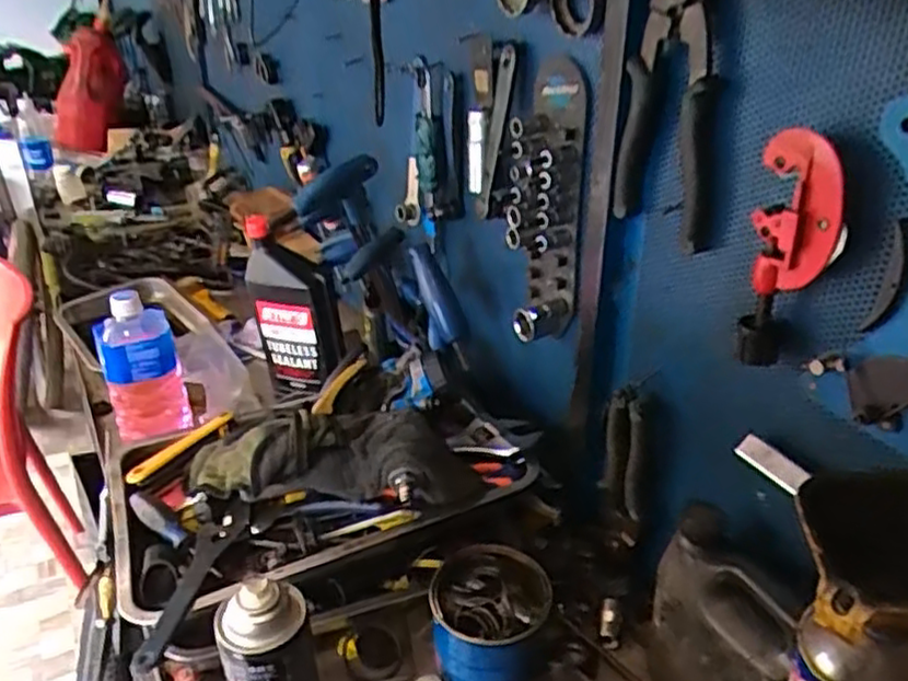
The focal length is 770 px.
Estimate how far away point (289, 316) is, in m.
0.960
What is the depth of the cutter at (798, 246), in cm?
47.2
